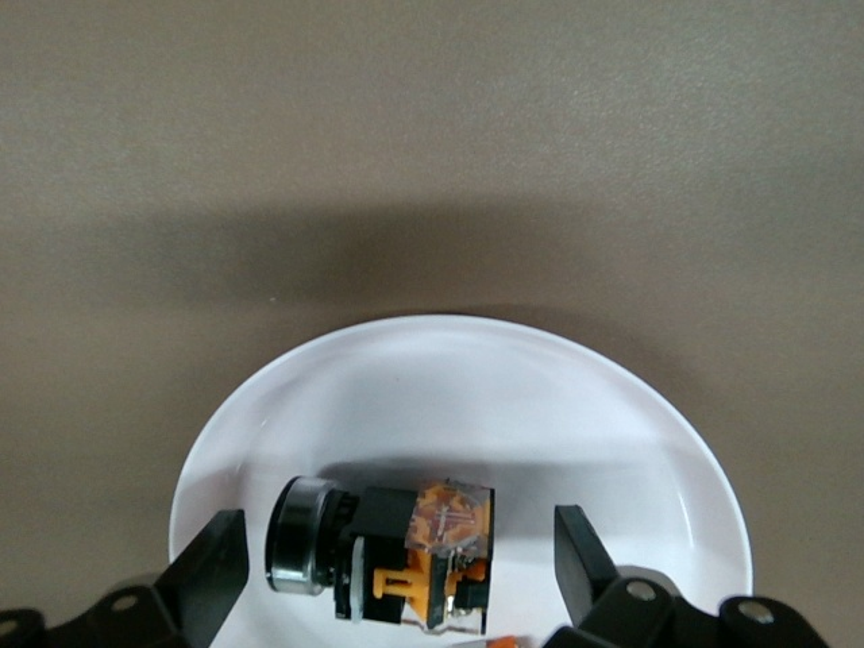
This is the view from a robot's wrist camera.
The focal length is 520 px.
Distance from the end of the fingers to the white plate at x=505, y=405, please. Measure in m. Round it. 0.05 m.
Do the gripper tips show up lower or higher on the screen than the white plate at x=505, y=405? Lower.
